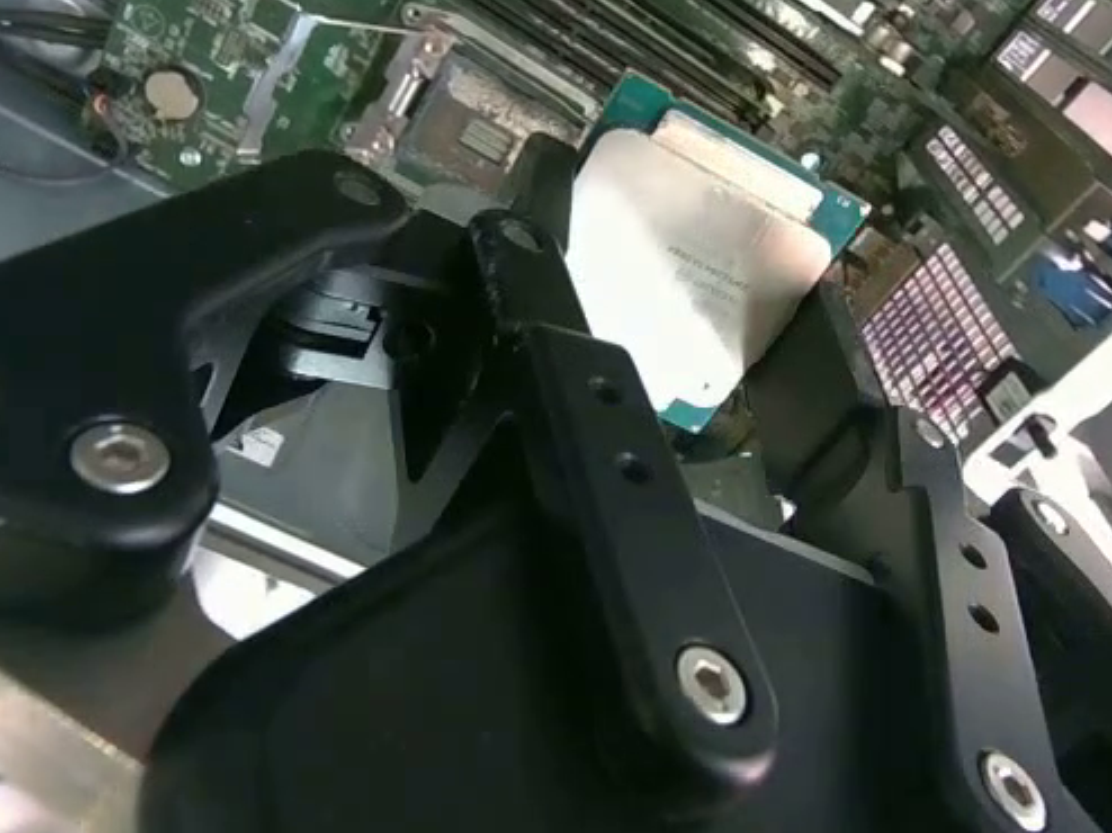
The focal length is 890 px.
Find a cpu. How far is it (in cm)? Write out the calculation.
Pixel: (698, 271)
Opposite edges: (573, 198), (784, 323)
Apparent size = sqrt((784 - 573)**2 + (323 - 198)**2) = 245 px
Real size ~ 4.0 cm
Distance = focal length * real size / apparent size = 890 * 4.0 / 245 = 14.5 cm
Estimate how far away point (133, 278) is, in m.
0.076
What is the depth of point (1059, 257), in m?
0.259
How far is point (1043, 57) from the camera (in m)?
0.342
